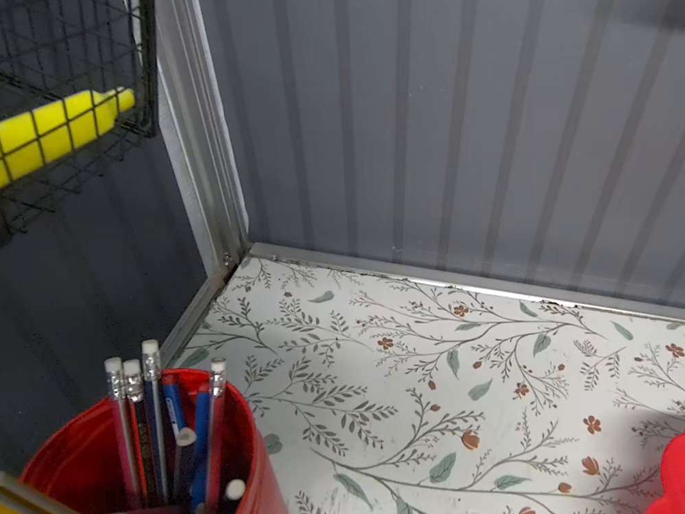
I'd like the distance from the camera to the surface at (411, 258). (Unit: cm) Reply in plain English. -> From the lens, the surface at (411, 258) is about 58.0 centimeters away.
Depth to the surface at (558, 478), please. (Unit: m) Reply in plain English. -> Along the camera's viewing axis, the surface at (558, 478) is 0.349 meters out.
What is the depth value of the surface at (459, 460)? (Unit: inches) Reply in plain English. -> Measured from the camera, the surface at (459, 460) is 14.6 inches away.
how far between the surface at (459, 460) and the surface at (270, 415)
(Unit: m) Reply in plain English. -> The distance from the surface at (459, 460) to the surface at (270, 415) is 0.169 meters.
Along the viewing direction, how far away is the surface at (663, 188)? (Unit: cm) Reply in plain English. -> The depth of the surface at (663, 188) is 42.4 centimeters.
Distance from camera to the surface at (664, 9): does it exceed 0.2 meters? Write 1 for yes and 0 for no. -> 1
